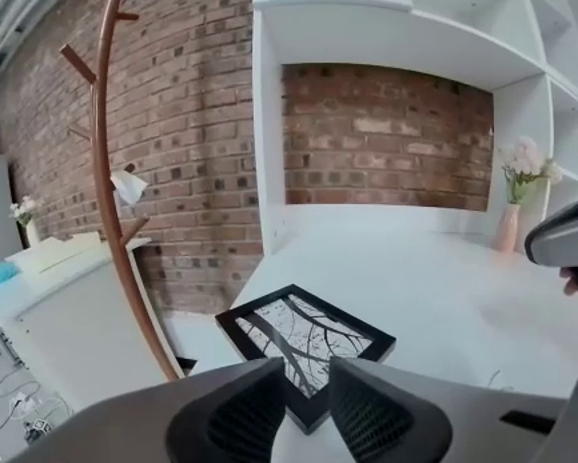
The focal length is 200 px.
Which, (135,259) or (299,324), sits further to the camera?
(135,259)

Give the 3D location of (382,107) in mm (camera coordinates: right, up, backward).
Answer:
(290, 408, -568)

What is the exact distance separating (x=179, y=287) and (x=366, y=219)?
81.3 cm

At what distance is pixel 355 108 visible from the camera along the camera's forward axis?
0.581 m

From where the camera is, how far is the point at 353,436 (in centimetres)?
6.1

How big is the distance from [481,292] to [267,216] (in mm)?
411

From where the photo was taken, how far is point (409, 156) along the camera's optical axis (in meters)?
0.595

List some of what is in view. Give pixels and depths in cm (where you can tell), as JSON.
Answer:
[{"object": "brown coat stand", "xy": [104, 167]}, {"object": "brick wall", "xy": [387, 140], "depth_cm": 59.3}]

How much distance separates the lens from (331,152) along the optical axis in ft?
2.059

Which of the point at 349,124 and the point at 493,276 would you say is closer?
the point at 493,276

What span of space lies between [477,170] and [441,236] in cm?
33.5

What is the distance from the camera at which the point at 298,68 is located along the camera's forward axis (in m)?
0.567

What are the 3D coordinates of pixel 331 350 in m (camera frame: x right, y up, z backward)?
(0.039, -0.110, -0.164)

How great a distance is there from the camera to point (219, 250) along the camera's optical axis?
0.756 meters

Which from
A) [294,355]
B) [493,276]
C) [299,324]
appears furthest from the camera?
[493,276]

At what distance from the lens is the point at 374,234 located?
22.42 inches

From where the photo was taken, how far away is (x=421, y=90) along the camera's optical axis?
1.737 feet

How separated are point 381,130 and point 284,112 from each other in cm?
31.0
